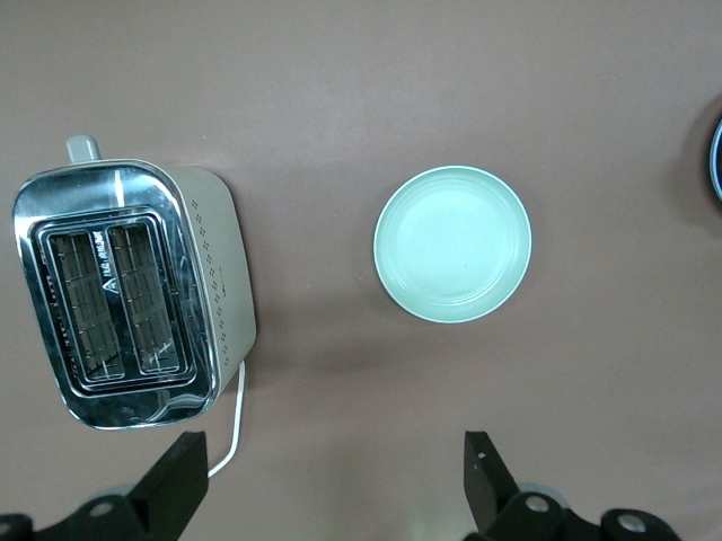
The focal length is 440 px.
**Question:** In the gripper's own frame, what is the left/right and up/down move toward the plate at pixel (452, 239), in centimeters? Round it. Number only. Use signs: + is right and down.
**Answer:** (12, -7)

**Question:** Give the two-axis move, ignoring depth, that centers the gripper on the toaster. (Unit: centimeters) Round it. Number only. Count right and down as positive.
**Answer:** (-20, -6)

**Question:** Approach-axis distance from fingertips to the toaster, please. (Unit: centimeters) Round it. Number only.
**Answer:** 24

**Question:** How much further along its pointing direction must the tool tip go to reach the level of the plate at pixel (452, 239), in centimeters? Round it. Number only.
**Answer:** 41

